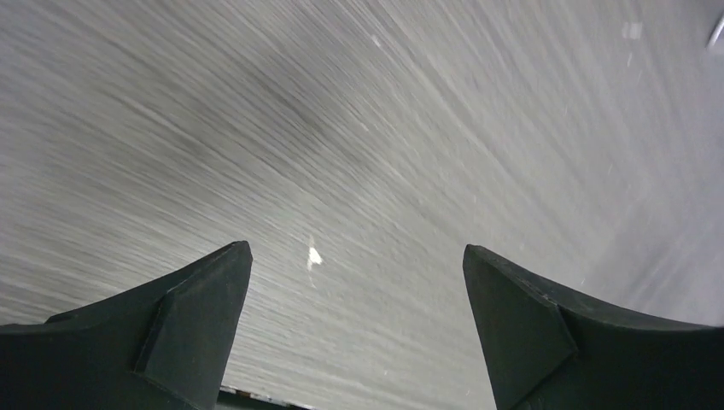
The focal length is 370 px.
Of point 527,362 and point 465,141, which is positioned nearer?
point 527,362

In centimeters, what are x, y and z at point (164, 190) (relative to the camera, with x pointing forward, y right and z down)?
(17.2, -9.3, -0.7)

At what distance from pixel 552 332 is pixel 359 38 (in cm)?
15.9

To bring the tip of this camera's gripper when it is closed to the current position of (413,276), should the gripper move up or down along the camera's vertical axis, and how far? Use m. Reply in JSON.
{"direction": "down", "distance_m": 0.031}

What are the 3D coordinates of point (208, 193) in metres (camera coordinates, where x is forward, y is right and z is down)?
(0.181, -0.075, -0.006)

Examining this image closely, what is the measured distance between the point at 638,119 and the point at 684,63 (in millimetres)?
59

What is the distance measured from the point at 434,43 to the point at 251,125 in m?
0.109

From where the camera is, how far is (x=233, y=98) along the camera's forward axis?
0.559ft

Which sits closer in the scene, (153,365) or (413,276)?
(153,365)

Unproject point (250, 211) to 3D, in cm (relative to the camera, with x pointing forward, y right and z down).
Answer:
(19.3, -5.8, 0.3)

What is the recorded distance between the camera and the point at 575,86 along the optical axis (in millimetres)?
261

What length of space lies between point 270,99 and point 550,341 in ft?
0.500

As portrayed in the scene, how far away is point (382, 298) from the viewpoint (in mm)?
255

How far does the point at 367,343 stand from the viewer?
10.41 inches

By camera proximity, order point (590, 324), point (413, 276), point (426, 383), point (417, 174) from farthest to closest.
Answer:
1. point (426, 383)
2. point (413, 276)
3. point (417, 174)
4. point (590, 324)

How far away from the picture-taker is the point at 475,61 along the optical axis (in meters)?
0.219

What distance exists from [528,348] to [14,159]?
195 mm

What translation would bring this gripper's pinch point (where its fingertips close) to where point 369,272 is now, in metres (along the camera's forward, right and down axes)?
(0.092, 0.008, 0.026)

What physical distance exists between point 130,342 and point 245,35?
0.451 ft

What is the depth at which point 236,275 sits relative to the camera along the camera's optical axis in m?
0.132

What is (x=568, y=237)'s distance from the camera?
0.323 meters

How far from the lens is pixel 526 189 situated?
0.277 meters

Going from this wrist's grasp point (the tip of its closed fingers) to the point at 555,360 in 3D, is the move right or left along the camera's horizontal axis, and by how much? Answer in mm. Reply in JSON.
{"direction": "right", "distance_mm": 45}

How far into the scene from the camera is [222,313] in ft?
0.390

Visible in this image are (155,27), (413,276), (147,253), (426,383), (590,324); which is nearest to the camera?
(590,324)

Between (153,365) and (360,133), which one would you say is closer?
(153,365)

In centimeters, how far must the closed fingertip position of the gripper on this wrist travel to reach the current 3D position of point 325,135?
7.4
